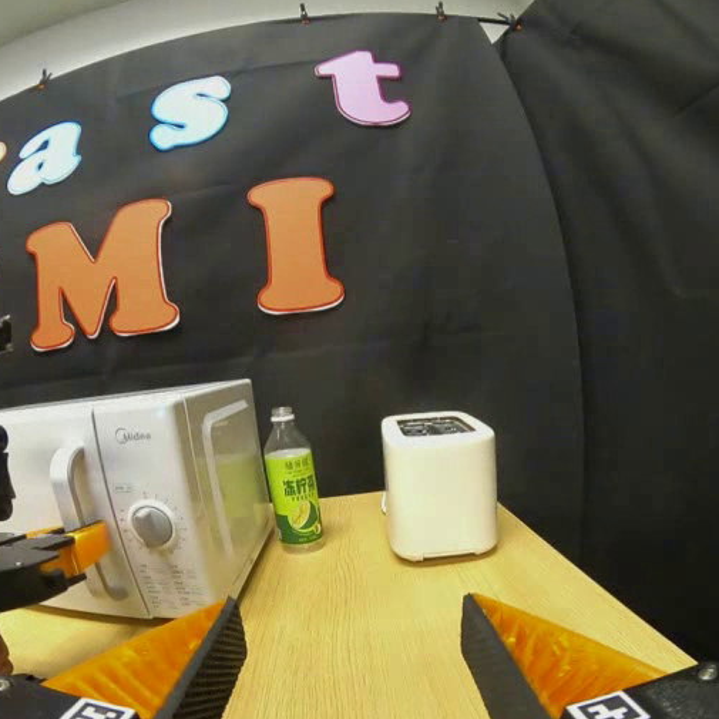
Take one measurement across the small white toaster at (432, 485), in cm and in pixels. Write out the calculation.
Physical span ~ 12.1 cm
Edge pixels: (384, 487), (495, 484)
Span in the image = sqrt((495 - 384)**2 + (487 - 484)**2) = 111 px
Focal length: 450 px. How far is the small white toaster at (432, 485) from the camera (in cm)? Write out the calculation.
Depth = focal length * physical span / span in the image = 450 * 12.1 / 111 = 49.1 cm
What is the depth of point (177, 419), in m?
0.357
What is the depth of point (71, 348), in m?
0.795
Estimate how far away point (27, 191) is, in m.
0.742
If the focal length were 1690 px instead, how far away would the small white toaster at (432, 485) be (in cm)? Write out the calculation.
Depth = focal length * physical span / span in the image = 1690 * 12.1 / 111 = 184.2 cm
